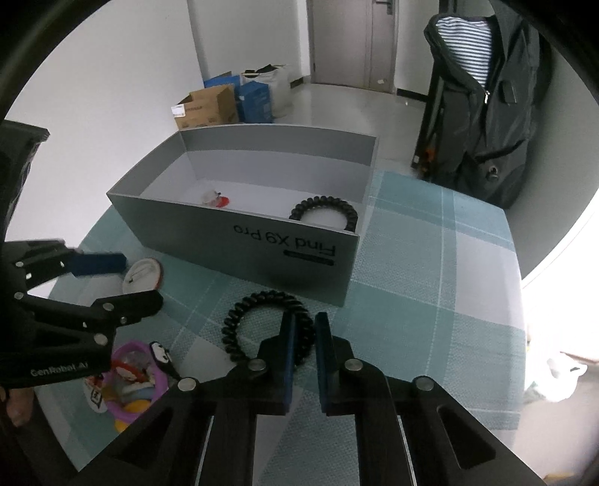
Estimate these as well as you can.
What's the depth to point 247,121? (Unit: millimetres) Reply in plain English.
Answer: It's about 1035 mm away.
Give me the range from the camera to the grey box at 239,239. (Unit: millimetres) Reply in plain English. Write "can't see it" for anything that's not in the picture.
Answer: It's about 108 mm away.
checked worktop visible?
Answer: Yes
